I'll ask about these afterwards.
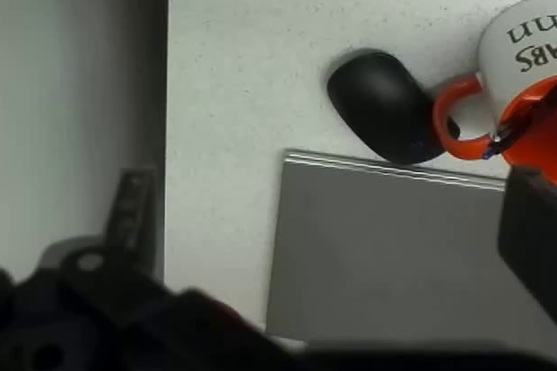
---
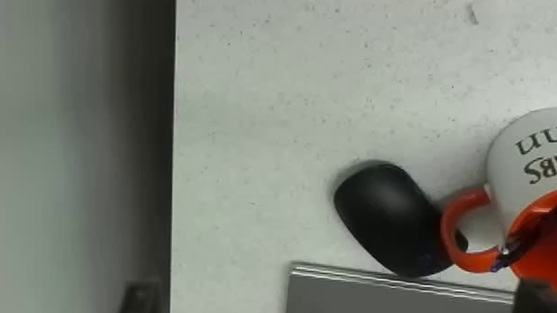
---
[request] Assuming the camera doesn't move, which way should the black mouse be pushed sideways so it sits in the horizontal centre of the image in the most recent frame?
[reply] Left
